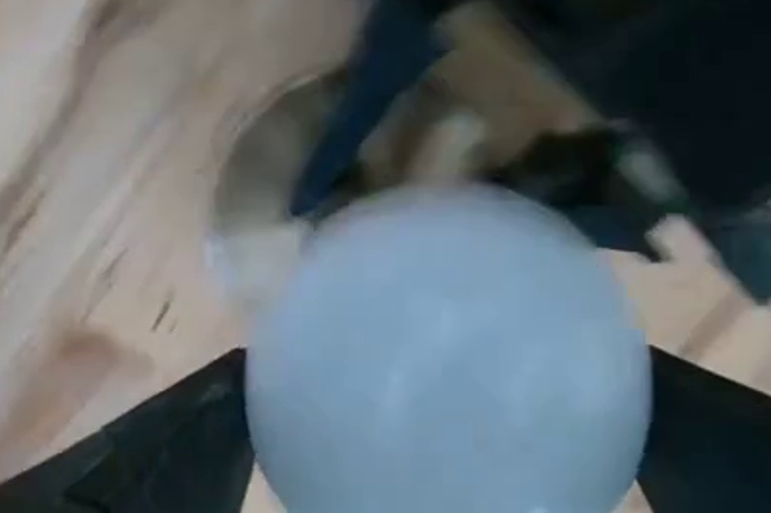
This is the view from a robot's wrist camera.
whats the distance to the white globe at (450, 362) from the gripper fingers Approximately 1.2 in
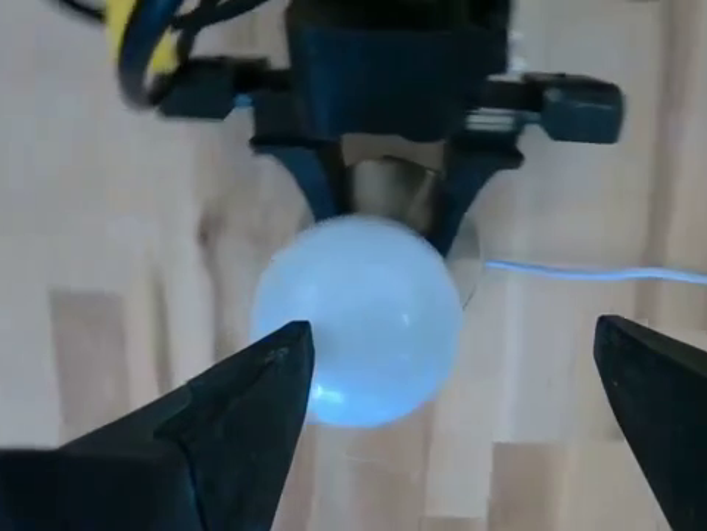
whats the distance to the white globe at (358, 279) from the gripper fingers Approximately 1.4 in
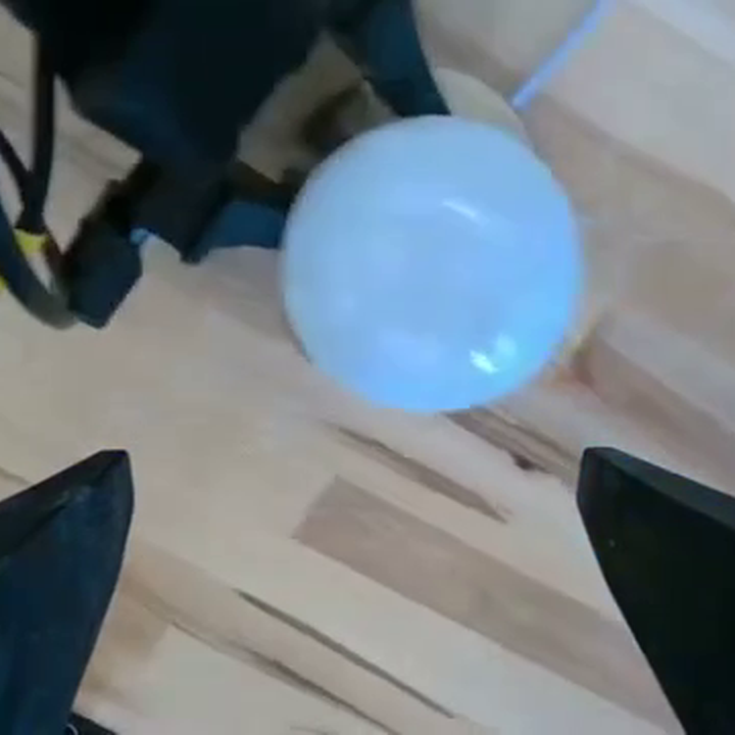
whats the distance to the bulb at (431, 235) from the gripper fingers Approximately 1.8 in
